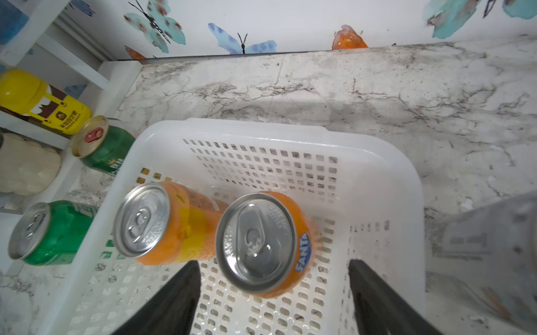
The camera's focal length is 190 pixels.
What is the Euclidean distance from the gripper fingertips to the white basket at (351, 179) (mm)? 100mm
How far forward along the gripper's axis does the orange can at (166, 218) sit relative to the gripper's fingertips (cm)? 4.4cm
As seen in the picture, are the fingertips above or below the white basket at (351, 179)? below
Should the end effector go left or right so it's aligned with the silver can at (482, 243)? right
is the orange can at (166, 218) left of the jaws yes
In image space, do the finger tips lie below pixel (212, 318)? no
